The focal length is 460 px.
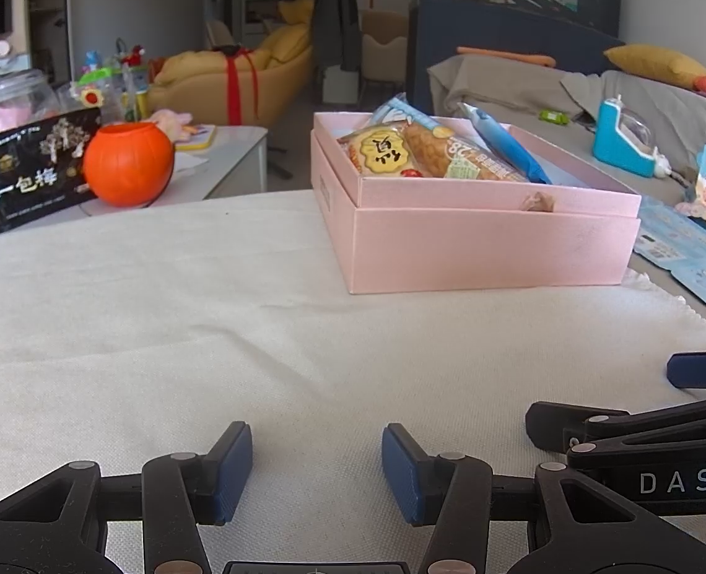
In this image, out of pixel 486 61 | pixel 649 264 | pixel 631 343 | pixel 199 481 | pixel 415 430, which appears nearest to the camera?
pixel 199 481

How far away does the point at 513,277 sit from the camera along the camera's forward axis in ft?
0.898

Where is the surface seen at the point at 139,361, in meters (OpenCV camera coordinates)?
(-0.099, 0.034, 0.197)

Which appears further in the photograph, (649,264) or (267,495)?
(649,264)

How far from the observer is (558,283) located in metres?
0.284

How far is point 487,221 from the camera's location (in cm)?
25.1

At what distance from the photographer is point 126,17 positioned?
3014 millimetres

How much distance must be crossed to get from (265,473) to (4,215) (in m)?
0.739

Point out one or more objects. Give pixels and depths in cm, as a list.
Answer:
- yellow cracker pack (378, 152): 27.9 cm
- orange pumpkin pot (129, 165): 63.5 cm
- cream tablecloth (127, 338): 21.2 cm
- pink box (487, 250): 26.1 cm
- black plum bag (38, 173): 63.9 cm
- blue pack (503, 143): 32.2 cm

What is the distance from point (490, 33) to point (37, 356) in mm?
2044

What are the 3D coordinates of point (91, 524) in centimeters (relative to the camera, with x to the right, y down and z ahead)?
(-4.7, 4.2, 6.6)

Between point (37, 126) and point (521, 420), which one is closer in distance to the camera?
point (521, 420)

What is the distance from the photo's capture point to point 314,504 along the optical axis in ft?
0.466

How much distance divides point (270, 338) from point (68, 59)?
298.4 cm

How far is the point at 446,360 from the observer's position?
0.700 feet

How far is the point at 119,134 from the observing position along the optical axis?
632 millimetres

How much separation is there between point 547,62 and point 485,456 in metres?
2.032

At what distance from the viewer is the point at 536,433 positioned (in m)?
0.161
